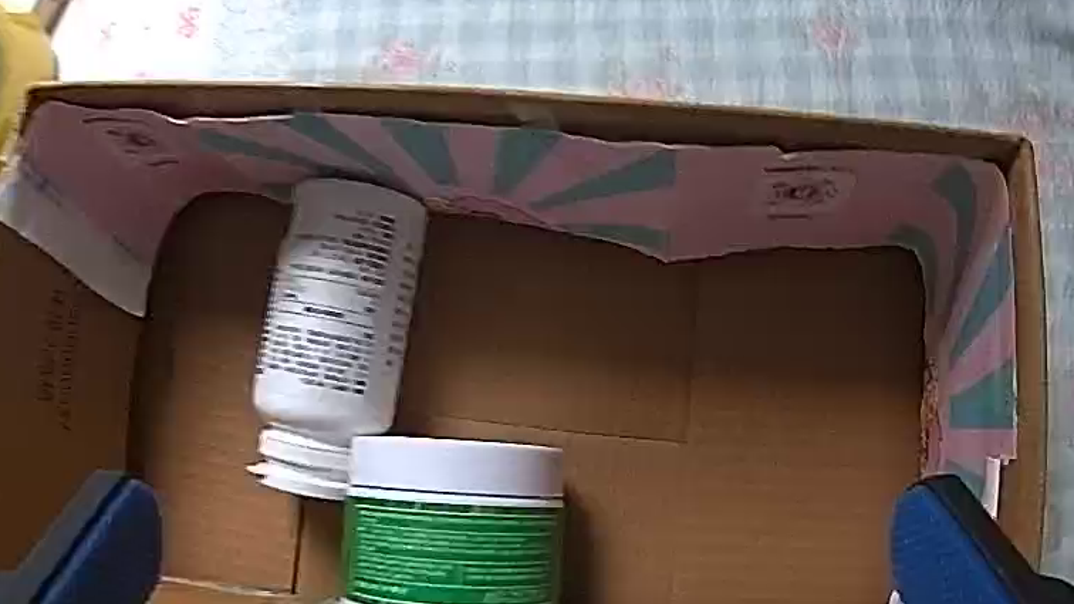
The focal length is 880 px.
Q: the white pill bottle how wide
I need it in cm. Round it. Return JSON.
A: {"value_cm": 5}
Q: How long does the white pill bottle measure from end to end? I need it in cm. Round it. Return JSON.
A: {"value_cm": 11}
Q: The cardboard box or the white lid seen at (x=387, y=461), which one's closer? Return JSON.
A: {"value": "white lid"}
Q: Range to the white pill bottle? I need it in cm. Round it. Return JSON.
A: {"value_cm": 28}
